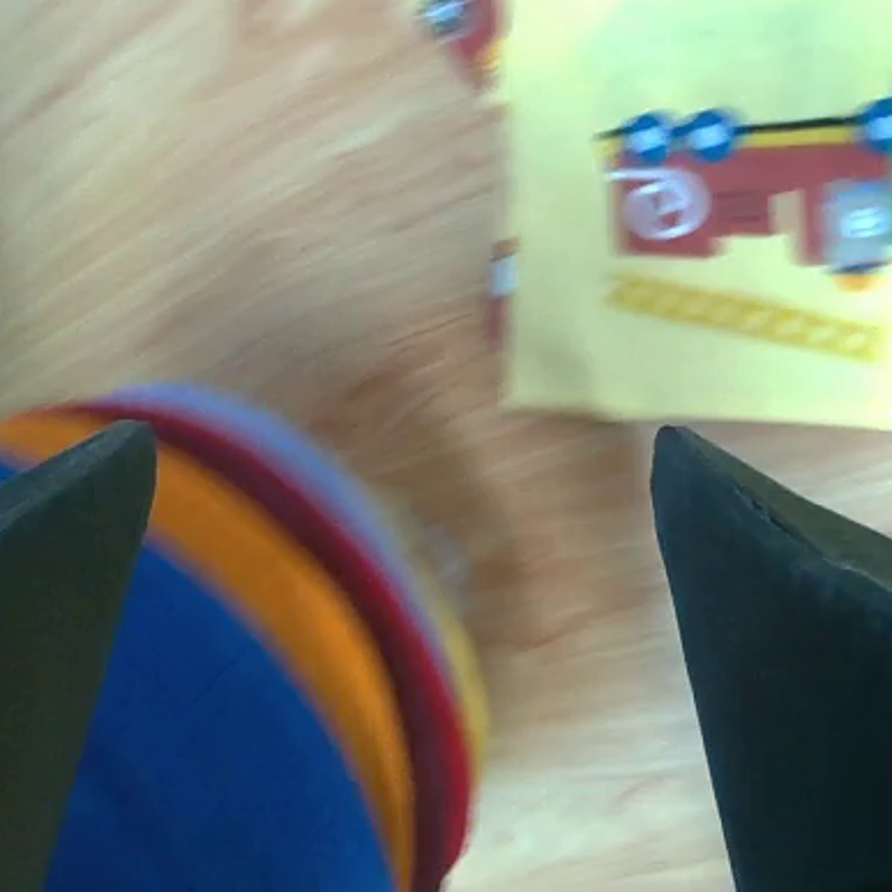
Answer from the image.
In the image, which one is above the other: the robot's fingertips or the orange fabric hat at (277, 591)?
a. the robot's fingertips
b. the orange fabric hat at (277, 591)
a
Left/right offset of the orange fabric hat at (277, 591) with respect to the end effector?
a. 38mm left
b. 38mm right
a
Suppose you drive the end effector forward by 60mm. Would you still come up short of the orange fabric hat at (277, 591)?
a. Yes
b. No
b
